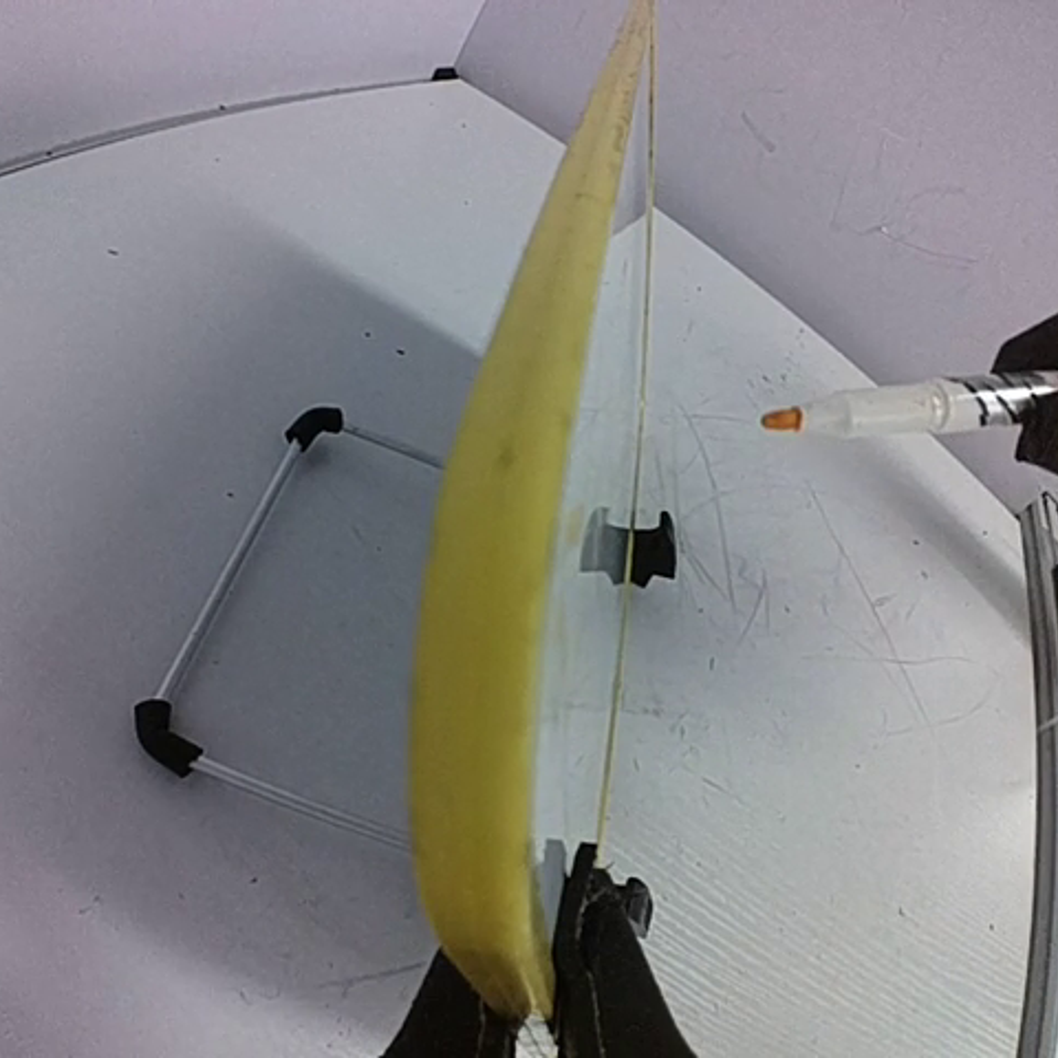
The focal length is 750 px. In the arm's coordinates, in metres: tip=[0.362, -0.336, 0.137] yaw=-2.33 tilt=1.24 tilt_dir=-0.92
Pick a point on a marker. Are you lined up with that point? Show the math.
Marker: pixel (895, 408)
Going straight down, the gripper lands at: (341, 986)
Gap right in the picture: about 0.044 m
Gap up in the picture: about 0.070 m
Picture right, in the arm's axes = (cos(yaw), sin(yaw)) = (cos(-2.33), sin(-2.33)) = (-0.688, -0.725)
Picture up, in the arm's axes = (-sin(yaw), cos(yaw)) = (0.725, -0.688)
Move = gap right * picture right + gap up * picture up = 0.044 * (-0.688, -0.725) + 0.070 * (0.725, -0.688) = (0.020, -0.080) m
Goal = tip + move = (0.362, -0.336) + (0.020, -0.080) = (0.382, -0.416) m
Length of the move = sqrt(0.020^2 + (-0.080)^2) = 0.082 m
Lined up (within 0.02 m)? 0.082 >= 0.02, so no
